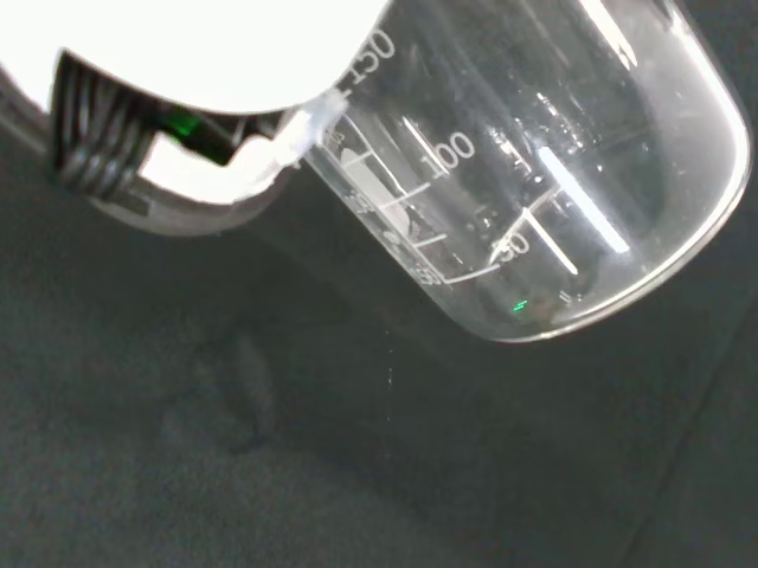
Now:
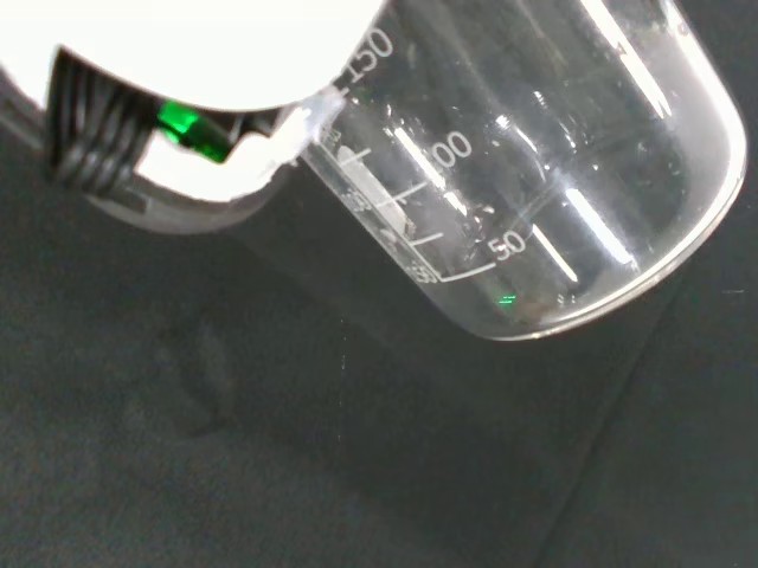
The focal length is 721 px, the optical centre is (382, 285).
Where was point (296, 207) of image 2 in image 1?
[337, 212]
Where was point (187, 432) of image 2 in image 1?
[227, 450]
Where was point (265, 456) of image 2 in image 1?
[310, 475]
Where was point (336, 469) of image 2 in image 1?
[386, 489]
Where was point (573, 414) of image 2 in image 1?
[645, 430]
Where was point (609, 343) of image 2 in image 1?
[683, 352]
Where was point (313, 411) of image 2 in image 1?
[359, 427]
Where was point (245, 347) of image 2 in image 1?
[286, 360]
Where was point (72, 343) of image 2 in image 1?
[107, 358]
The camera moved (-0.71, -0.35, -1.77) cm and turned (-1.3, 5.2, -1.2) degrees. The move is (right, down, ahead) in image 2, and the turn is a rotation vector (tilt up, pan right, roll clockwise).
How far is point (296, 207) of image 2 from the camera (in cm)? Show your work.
Match in image 1: (337, 212)
Lens distortion: small
With the camera's turn undone = (337, 212) rotated by (1.3, -5.2, 1.2) degrees = (272, 193)
Disparity in x = 272 - 296 = -24 px
Pixels from centre = 272 - 382 = -110 px
Depth = (focal length * move right - pixels from centre * move ahead) / disparity = (721 * (-0.71) - (-110) * (-1.77)) / (-24) = (-511.91 - 194.7) / (-24) = -706.61 / (-24) = 29.4 cm
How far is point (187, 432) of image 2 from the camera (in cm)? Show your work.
Match in image 1: (227, 450)
Lens distortion: small
With the camera's turn undone = (227, 450) rotated by (1.3, -5.2, 1.2) degrees = (155, 433)
Disparity in x = 155 - 187 = -32 px
Pixels from centre = 155 - 382 = -227 px
Depth = (focal length * move right - pixels from centre * move ahead) / disparity = (721 * (-0.71) - (-227) * (-1.77)) / (-32) = (-511.91 - 401.79) / (-32) = -913.7 / (-32) = 28.6 cm
